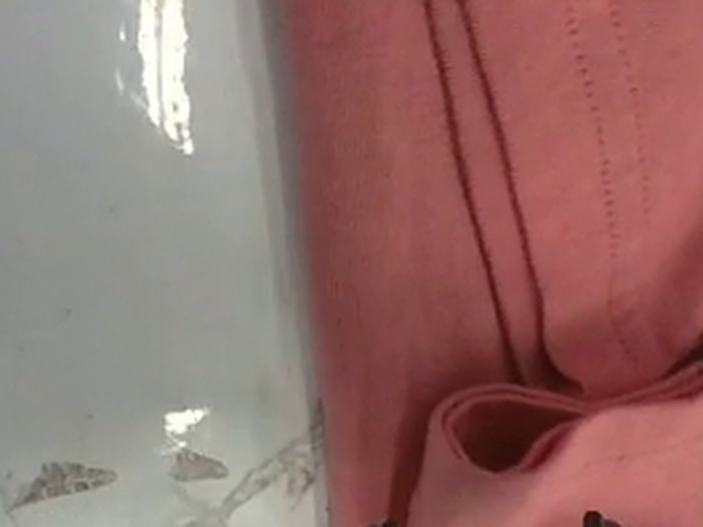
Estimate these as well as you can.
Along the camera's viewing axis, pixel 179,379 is 15cm out.
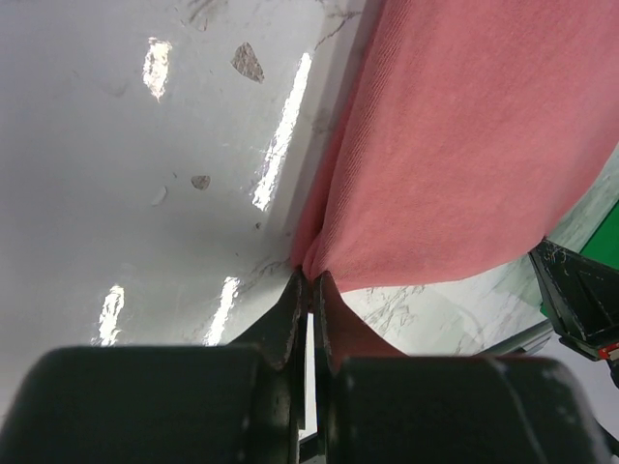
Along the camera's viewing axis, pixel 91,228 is 9cm out.
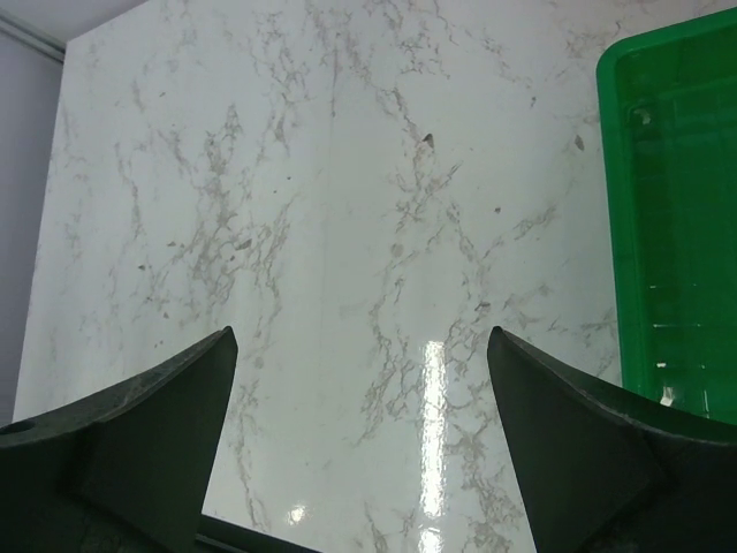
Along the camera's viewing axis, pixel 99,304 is 64cm out.
